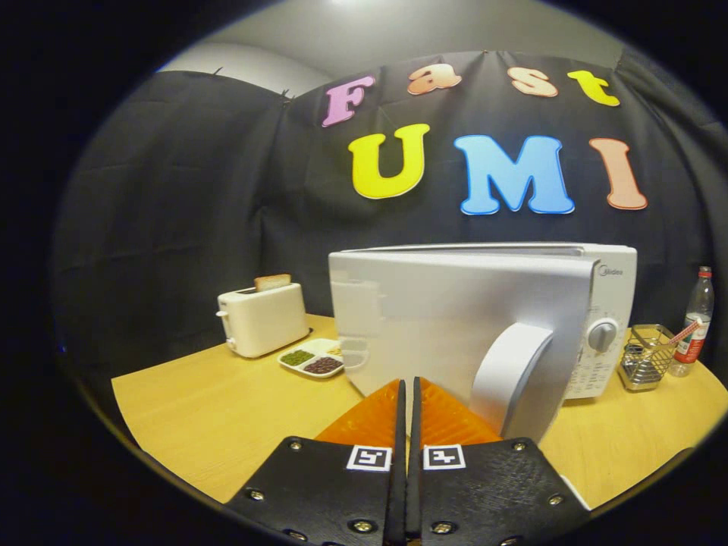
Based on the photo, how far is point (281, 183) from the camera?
98.0cm

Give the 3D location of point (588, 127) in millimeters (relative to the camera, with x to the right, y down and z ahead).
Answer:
(669, -574, 402)

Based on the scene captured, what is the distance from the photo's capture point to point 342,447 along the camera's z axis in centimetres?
6.6

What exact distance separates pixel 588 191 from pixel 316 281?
0.967 meters

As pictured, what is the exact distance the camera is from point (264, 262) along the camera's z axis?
1.027m

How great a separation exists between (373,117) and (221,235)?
781 millimetres

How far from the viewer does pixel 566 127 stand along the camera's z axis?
1.473 ft

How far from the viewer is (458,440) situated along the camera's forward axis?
0.227 feet

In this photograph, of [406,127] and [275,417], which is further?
[406,127]

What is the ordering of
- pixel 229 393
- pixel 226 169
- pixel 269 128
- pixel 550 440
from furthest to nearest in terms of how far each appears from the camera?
pixel 269 128
pixel 226 169
pixel 229 393
pixel 550 440

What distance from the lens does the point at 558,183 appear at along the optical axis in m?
0.496

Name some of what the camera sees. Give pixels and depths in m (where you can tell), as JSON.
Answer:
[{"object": "wire basket", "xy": [646, 356]}, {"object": "upright plastic bottle", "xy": [695, 321]}, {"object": "table", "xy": [210, 413]}, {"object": "toaster", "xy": [263, 318], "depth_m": 0.540}, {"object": "curved door handle", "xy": [509, 375]}, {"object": "microwave door", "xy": [445, 326]}]

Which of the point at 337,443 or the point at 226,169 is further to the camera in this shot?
the point at 226,169

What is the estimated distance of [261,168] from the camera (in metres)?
0.974

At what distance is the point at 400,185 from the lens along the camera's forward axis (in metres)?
0.741

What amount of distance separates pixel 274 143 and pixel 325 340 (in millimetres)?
1052

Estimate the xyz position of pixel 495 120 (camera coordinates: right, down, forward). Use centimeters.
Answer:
(38.1, -57.4, 56.9)

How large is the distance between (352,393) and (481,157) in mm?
760
